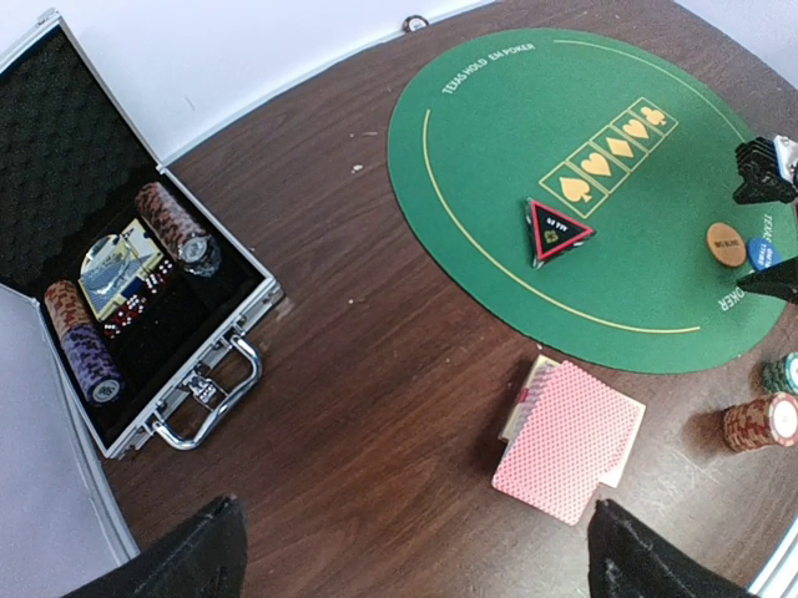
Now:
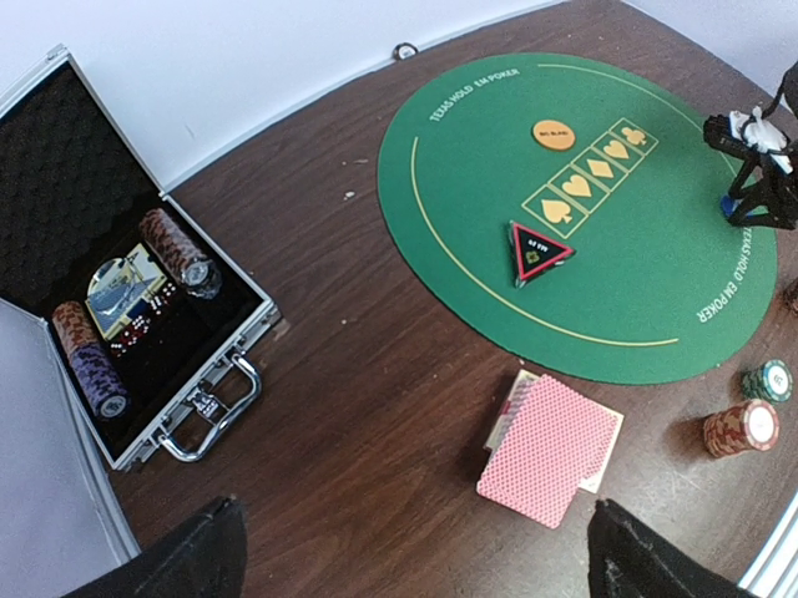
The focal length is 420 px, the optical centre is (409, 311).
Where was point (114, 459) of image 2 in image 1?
[106, 446]
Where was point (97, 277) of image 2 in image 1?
[91, 254]
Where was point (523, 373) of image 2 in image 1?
[541, 358]
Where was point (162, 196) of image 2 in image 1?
[160, 169]
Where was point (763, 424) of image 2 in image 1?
[788, 418]
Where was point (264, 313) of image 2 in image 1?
[266, 291]
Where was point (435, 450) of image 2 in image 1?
[447, 439]
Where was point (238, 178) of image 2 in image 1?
[240, 151]
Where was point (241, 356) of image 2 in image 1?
[240, 338]
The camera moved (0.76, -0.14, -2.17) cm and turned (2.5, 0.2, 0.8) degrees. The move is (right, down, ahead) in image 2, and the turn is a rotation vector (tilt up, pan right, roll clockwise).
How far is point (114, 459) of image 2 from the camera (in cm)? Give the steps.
Same point in image 1: (106, 446)
Lens distortion: too large to triangulate
Estimated depth: about 27.9 cm
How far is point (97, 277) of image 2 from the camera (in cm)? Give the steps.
Same point in image 1: (91, 254)
Lens distortion: too large to triangulate
Estimated depth: about 35.5 cm
